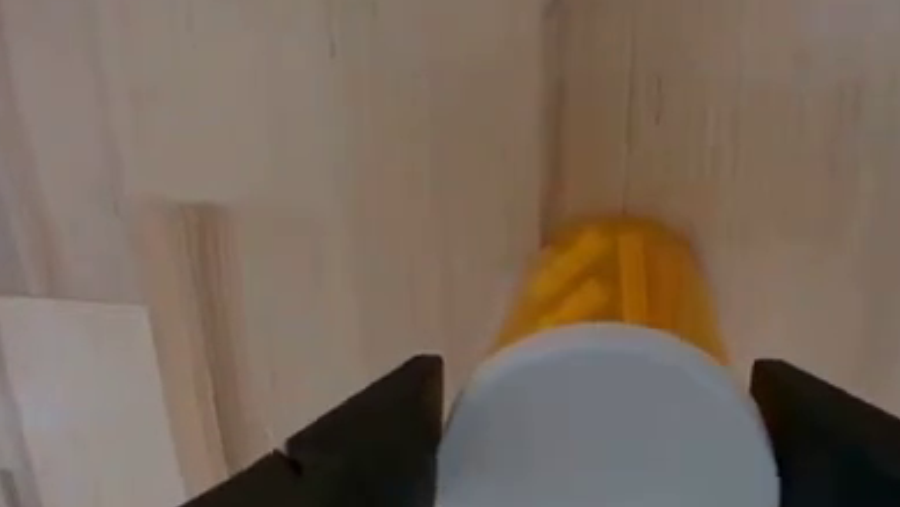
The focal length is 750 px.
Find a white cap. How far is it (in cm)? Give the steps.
Location: (607, 452)
Opposite edges: (440, 478), (776, 478)
Apparent size = 776 − 440 = 336 px
Real size ≈ 3.8 cm
Depth = focal length × real size / apparent size = 750 × 3.8 / 336 = 8.5 cm
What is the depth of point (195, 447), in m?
0.166
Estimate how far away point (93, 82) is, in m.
0.148
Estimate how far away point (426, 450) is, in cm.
9.0
